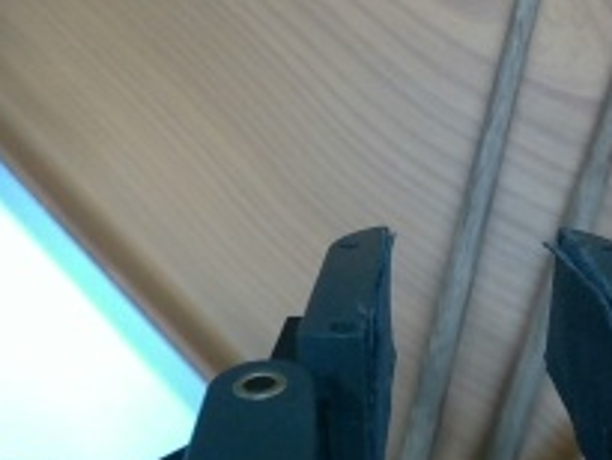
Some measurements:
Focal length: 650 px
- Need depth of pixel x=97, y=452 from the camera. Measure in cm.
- 14.8 centimetres.
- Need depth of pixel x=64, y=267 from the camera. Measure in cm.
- 16.5 centimetres.
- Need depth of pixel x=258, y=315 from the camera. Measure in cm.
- 15.2 centimetres.
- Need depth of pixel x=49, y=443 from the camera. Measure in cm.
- 15.0 centimetres.
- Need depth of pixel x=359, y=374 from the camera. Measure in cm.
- 7.4 centimetres.
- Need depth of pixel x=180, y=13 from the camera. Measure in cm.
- 18.5 centimetres.
